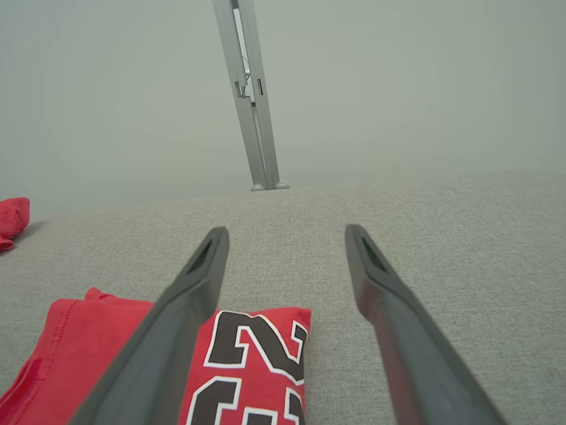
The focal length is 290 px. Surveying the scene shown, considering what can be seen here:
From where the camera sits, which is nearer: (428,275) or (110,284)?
(428,275)

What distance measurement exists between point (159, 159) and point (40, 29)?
0.389 metres

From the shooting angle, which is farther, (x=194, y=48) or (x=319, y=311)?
(x=194, y=48)

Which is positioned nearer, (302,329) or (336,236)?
(302,329)

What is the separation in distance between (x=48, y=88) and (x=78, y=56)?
133mm

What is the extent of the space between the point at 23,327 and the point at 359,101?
2.275ft

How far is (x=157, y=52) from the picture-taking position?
25.37 inches

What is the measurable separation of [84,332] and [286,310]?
0.516 feet

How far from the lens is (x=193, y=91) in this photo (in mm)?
685

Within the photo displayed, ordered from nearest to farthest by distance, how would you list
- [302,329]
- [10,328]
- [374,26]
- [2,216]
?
[302,329]
[10,328]
[2,216]
[374,26]

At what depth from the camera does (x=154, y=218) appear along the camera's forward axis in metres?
0.440

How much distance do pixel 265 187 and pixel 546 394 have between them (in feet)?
2.259

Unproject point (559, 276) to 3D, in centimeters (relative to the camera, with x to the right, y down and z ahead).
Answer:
(24.7, 5.7, 25.8)

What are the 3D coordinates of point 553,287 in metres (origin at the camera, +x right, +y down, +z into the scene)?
(0.234, 0.065, 0.250)

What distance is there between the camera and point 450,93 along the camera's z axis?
640 millimetres

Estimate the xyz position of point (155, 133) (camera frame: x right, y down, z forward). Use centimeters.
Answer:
(-33.2, -20.7, 74.6)

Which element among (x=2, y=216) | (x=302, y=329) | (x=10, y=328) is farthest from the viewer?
(x=2, y=216)

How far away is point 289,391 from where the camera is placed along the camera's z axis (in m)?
0.174

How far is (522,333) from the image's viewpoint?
219 mm

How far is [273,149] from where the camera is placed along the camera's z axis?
2.452ft

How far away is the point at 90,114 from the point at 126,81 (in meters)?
0.145

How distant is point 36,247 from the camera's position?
41.4 centimetres

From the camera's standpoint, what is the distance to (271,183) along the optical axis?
2.624 ft
